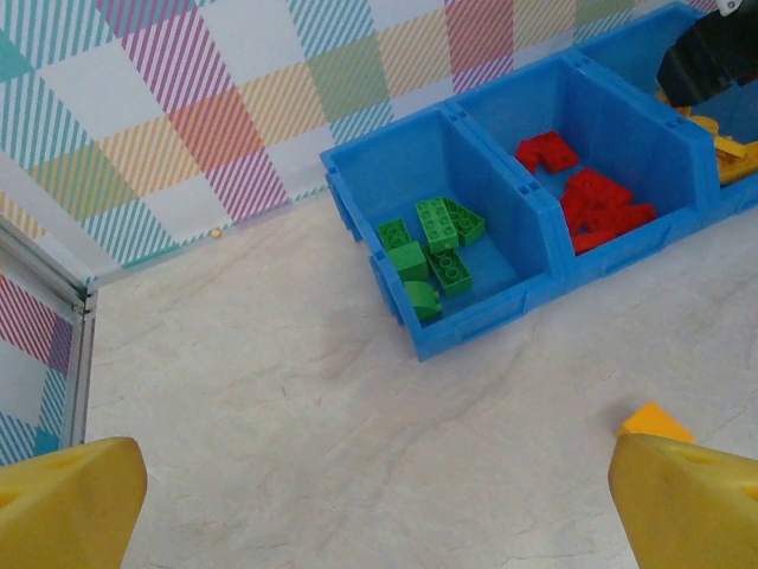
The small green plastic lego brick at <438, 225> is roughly 3cm across.
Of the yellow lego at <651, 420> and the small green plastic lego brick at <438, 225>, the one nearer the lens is the yellow lego.
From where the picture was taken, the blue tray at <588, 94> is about 50cm away.
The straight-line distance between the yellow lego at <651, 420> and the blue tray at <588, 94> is 35cm.
